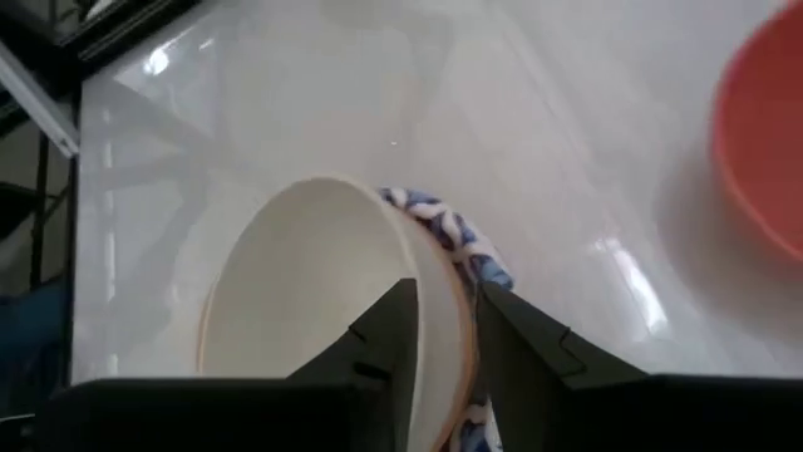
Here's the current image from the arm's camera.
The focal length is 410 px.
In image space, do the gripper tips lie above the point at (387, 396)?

Yes.

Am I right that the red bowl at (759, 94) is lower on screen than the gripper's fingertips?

No.

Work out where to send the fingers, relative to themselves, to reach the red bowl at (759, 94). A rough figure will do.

Right 18 centimetres; up 5 centimetres; forward 13 centimetres.

